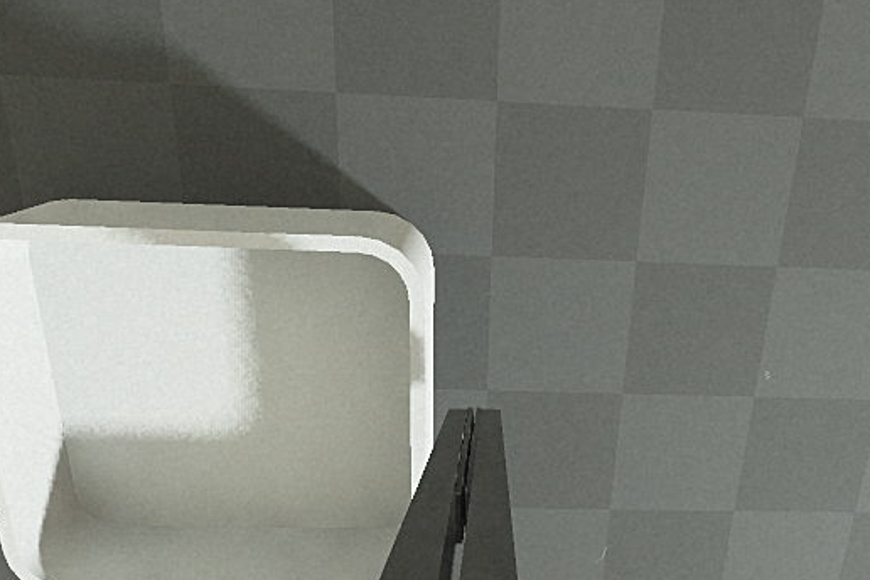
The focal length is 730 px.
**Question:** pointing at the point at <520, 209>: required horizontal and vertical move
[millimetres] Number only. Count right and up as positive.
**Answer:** (11, 44)

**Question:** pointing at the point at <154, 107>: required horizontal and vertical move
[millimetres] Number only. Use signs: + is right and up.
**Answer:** (-81, 71)

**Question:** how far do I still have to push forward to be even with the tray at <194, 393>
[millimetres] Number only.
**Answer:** 35

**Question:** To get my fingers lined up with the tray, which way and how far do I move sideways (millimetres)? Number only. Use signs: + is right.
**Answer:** -82

